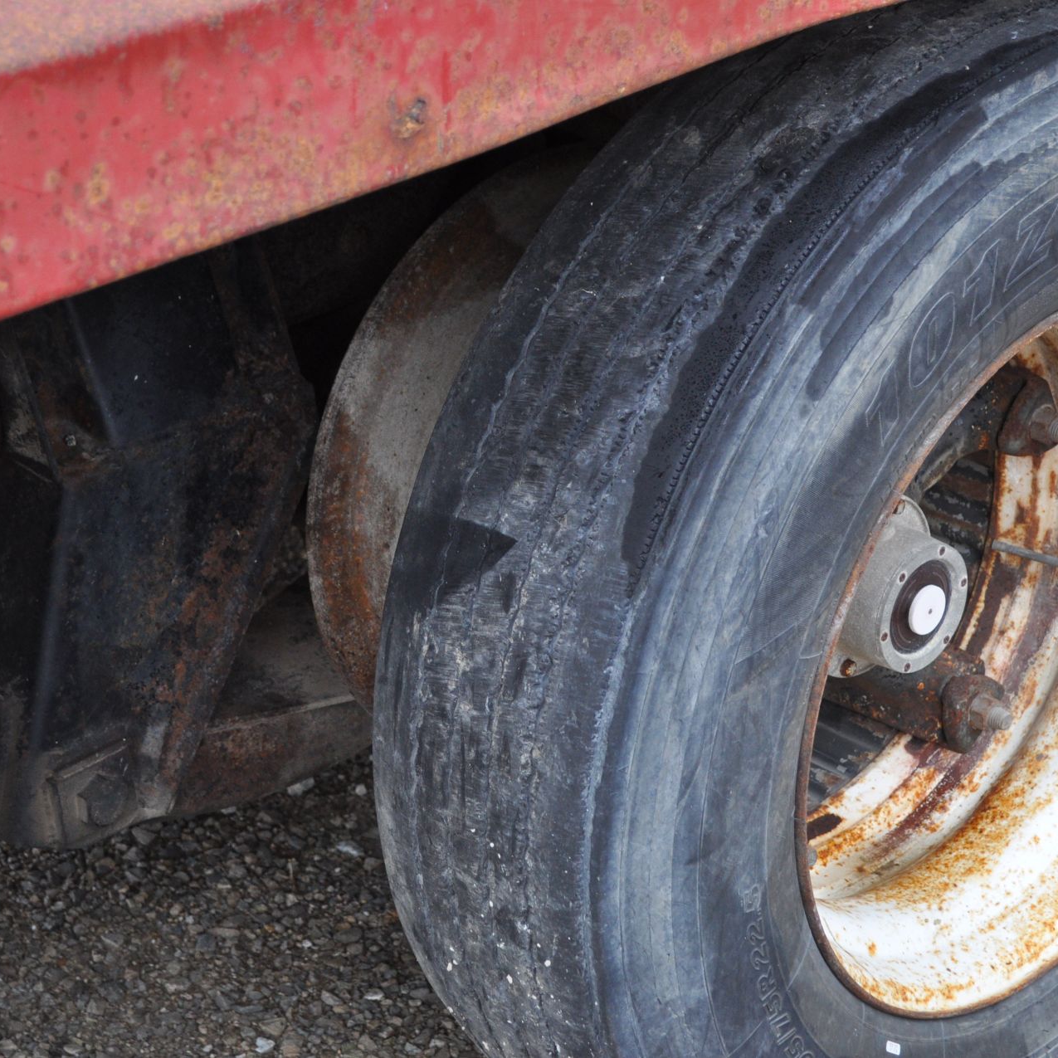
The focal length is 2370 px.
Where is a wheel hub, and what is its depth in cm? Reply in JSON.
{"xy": [904, 599], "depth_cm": 209.1}
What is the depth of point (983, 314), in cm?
181.8
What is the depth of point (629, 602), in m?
1.693
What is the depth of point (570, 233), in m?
1.793
